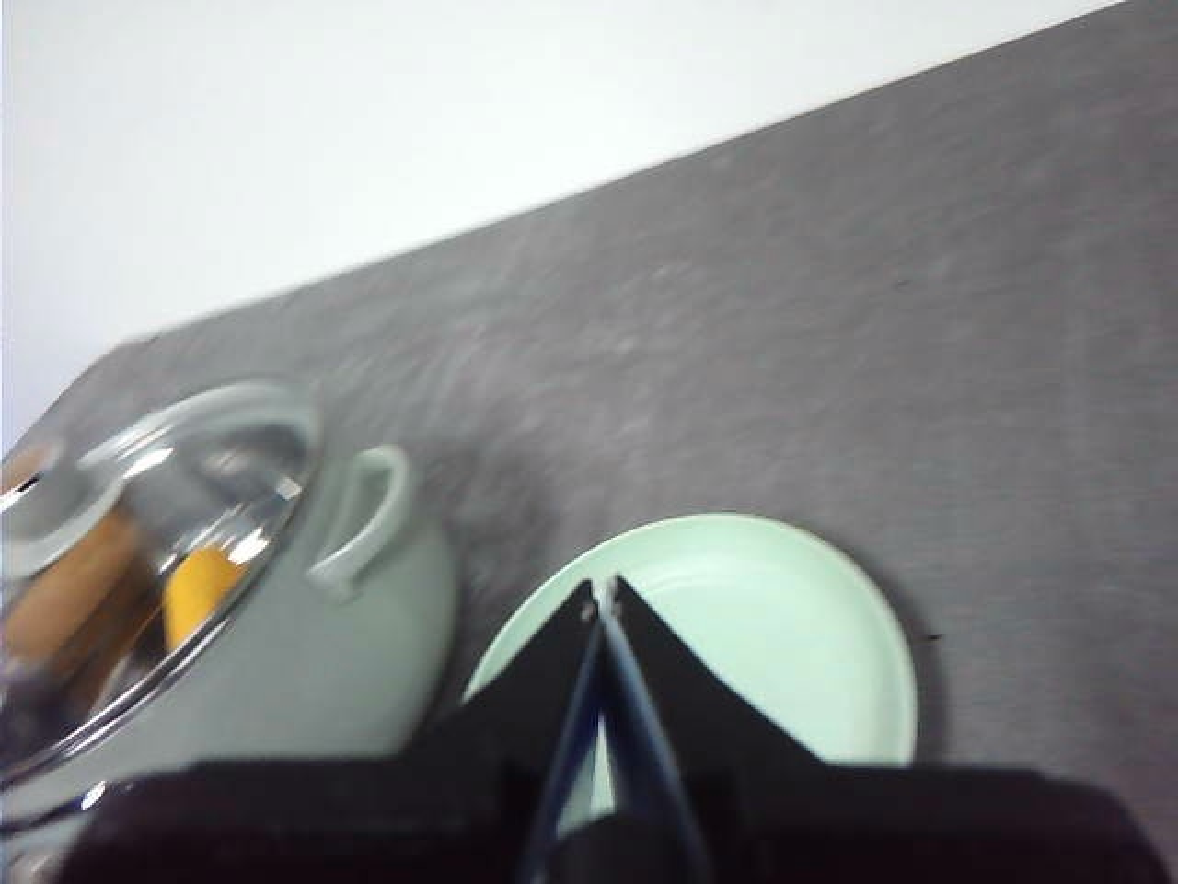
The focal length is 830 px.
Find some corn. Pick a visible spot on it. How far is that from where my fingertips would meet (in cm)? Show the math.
Where the fingertips would meet: pixel (603, 599), depth ≈ 13.4 cm
Corn: pixel (199, 593), depth ≈ 43.2 cm
Forward = object depth - fingertip depth = 43.2 - 13.4 = 29.8 cm
Right of the fingertips ≈ -20.9 cm
Down from the fingertips ≈ 5.4 cm
Distance = √(forward² + right² + down²) = √(29.8² + (-20.9)² + 5.4²) = 36.8 cm
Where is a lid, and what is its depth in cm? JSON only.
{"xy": [138, 507], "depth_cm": 47.1}
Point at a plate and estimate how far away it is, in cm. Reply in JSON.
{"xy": [773, 628], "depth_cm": 36.8}
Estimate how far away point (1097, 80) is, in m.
0.56
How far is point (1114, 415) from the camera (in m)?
0.37
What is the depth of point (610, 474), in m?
0.50
